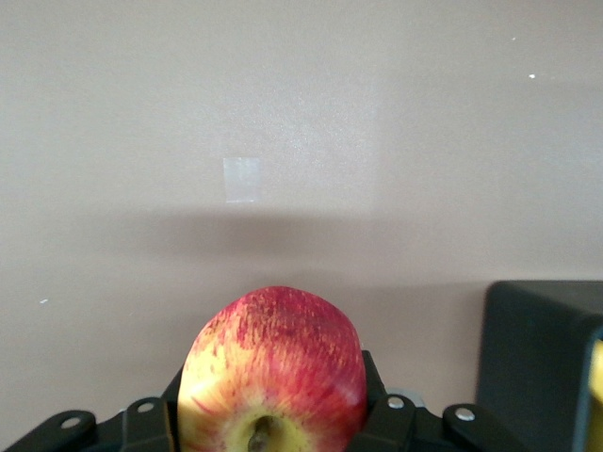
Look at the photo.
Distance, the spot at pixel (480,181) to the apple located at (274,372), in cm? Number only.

21.7

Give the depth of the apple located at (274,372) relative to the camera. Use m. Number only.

0.107

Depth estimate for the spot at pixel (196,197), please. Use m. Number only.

0.243

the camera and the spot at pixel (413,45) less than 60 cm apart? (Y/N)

Y

